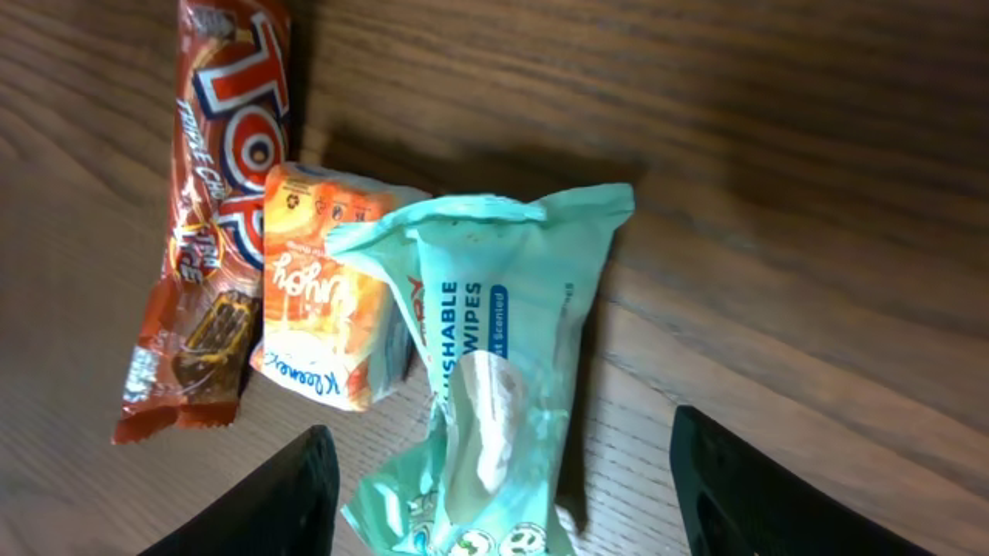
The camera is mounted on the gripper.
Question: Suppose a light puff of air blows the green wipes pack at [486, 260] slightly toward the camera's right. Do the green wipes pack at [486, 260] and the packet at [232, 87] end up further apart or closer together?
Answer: further apart

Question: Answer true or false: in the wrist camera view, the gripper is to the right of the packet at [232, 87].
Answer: true

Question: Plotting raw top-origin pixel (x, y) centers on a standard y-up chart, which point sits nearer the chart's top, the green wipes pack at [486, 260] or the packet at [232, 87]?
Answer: the green wipes pack

